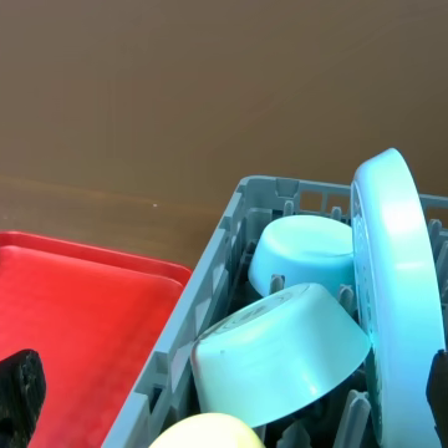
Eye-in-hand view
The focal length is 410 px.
- the red tray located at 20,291 forward separation from the jaw tips along the approach axis (meters): 0.28
- the red tray lateral displacement from the gripper axis (meters): left by 0.23
- end effector tip to the bowl located at 285,349 distance (meters): 0.12
